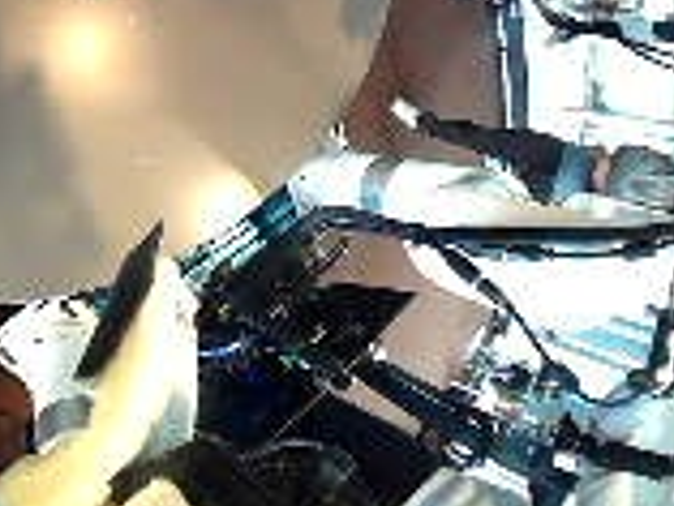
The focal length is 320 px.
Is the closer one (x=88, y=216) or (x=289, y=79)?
(x=88, y=216)

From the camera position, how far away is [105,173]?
9.37 inches

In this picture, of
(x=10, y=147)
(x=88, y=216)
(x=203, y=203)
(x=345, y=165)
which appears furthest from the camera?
(x=345, y=165)

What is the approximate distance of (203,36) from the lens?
9.77 inches

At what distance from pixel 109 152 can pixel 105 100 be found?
0.046m

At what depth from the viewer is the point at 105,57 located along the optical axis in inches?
7.76

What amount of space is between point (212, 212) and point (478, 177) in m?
0.287

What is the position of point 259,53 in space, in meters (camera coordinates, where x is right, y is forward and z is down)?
(-0.081, 0.296, -0.210)

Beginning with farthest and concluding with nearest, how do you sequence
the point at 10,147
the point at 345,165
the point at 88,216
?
the point at 345,165 → the point at 88,216 → the point at 10,147

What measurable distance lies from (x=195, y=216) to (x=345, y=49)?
287mm

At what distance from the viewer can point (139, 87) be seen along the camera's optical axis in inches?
9.02

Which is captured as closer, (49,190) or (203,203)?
(49,190)

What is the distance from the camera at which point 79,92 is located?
0.639 feet

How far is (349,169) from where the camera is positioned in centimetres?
42.7

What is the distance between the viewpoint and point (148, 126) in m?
0.249

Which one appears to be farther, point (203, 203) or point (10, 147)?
point (203, 203)

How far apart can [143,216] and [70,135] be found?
0.103 m

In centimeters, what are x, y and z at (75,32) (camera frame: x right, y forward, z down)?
(-21.3, 17.0, -16.9)

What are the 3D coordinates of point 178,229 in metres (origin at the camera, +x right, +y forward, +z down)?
(-0.161, 0.309, -0.019)

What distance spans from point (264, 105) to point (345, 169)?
0.148 metres

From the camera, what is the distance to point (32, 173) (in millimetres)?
192

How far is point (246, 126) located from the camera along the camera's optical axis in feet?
1.050

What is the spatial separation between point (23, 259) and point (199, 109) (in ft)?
0.720
